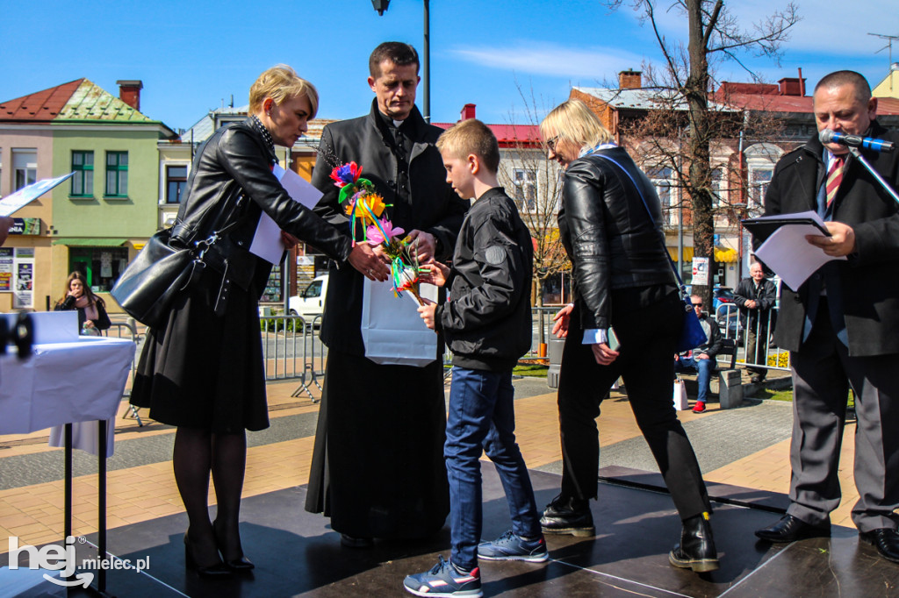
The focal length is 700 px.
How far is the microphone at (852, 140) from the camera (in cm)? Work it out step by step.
Edge pixels: (818, 135), (894, 146)
Actual size parallel to the image plane ≈ 31.6 cm
Size in pixels = √((894 - 818)² + (146 - 135)²) = 77 px
Distance from the camera = focal length × actual size / size in pixels = 700 × 31.6 / 77 = 287.3 cm
